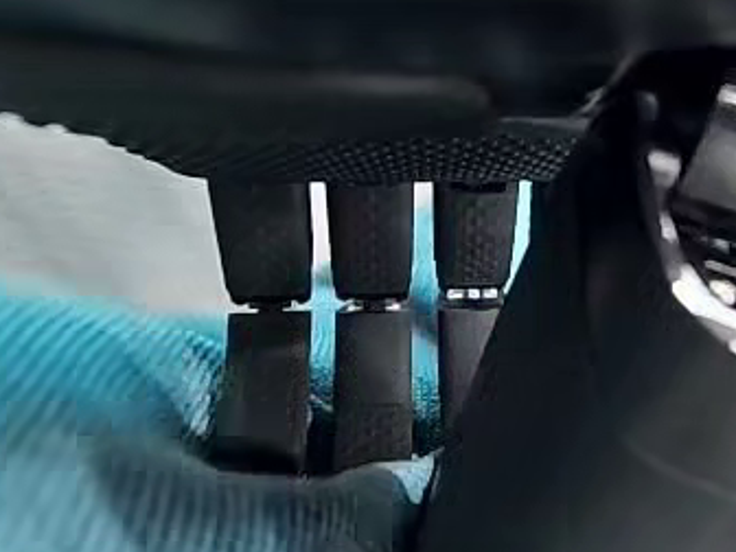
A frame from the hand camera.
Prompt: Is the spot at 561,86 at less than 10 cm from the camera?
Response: yes

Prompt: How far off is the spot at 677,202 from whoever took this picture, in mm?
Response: Its depth is about 57 mm.

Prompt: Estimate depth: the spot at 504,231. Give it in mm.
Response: 133 mm, roughly.

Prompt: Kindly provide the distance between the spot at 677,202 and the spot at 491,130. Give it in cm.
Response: It's about 2.3 cm.

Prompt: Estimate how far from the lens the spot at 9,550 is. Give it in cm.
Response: Maybe 9.4 cm.

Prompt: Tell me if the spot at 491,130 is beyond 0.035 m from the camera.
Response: yes

